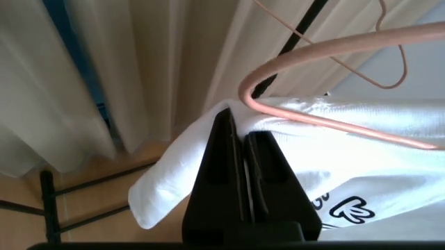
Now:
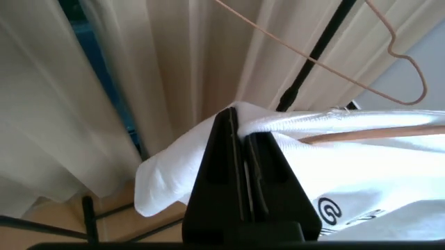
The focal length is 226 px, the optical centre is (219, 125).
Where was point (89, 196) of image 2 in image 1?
[48, 170]
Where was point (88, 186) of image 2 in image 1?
[50, 162]
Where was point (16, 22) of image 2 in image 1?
out of view
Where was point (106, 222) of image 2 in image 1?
[66, 199]
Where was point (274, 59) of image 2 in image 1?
[259, 34]
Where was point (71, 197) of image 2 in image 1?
[27, 172]
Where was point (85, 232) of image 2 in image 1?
[42, 208]
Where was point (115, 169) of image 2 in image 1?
[81, 142]
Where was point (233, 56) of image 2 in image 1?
[216, 25]
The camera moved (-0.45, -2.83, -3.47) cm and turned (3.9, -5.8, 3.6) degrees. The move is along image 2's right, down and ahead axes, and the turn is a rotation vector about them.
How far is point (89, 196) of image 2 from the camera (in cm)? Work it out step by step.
In image 1: (48, 170)
Lens distortion: small
Corrected for the turn = (48, 170) rotated by (-3.9, 5.8, -3.6) degrees = (82, 192)
Disparity in x = 82 - 89 = -7 px, too small to triangulate
Depth ≈ 116.5 cm
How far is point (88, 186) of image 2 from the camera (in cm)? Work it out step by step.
In image 1: (50, 162)
Lens distortion: small
Corrected for the turn = (50, 162) rotated by (-3.9, 5.8, -3.6) degrees = (84, 184)
Disparity in x = 84 - 88 = -4 px, too small to triangulate
Depth ≈ 101.1 cm
